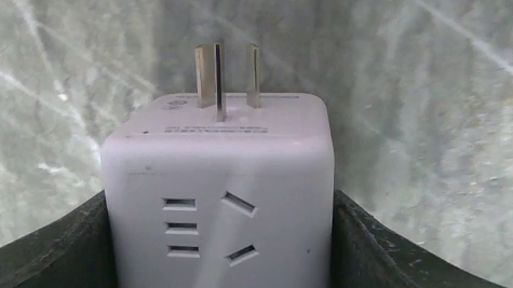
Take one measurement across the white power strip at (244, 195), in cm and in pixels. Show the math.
Real size ≈ 5.4 cm
Edges: (106, 195), (332, 195)
Size in the image = 332 − 106 = 226 px
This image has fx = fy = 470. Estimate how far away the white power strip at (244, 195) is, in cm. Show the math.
Depth = focal length × real size / size in the image = 470 × 5.4 / 226 = 11.2 cm
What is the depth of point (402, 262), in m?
0.087
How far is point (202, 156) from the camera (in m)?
0.105
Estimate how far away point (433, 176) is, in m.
0.158
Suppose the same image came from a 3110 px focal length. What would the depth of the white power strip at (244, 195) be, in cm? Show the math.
Depth = focal length × real size / size in the image = 3110 × 5.4 / 226 = 74.3 cm
